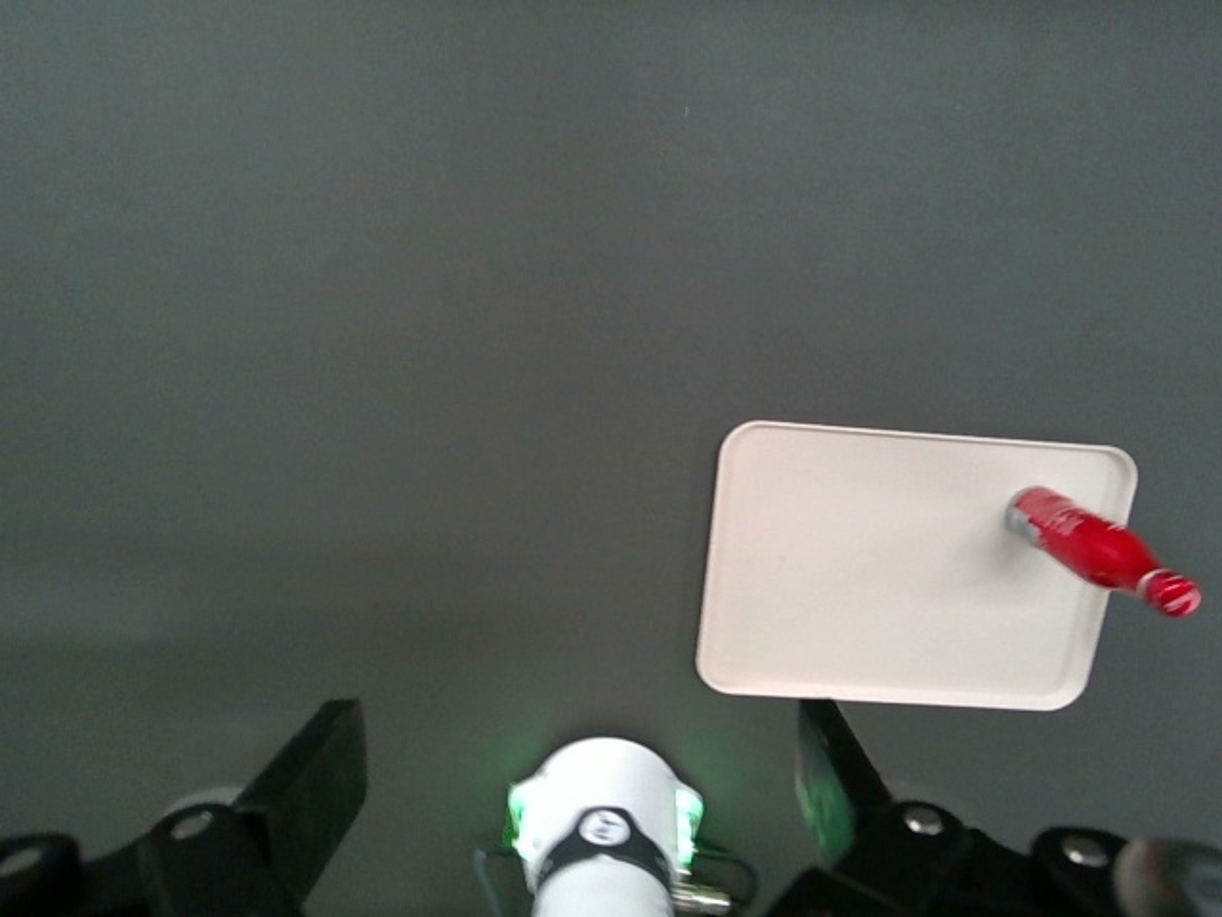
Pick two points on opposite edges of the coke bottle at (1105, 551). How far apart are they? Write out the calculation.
True size ≈ 4.8 cm
Edge pixels: (1090, 583), (1118, 526)
Size in the image = √((1118 - 1090)² + (583 - 526)²) = 64 px
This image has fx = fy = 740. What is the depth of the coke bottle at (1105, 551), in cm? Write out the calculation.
Distance from the camera = focal length × true size / size in the image = 740 × 4.8 / 64 = 55.5 cm
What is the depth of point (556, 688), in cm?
70.1
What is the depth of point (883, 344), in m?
0.632
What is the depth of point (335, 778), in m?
0.128
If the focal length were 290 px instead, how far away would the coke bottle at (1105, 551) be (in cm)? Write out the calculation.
Distance from the camera = focal length × true size / size in the image = 290 × 4.8 / 64 = 21.8 cm
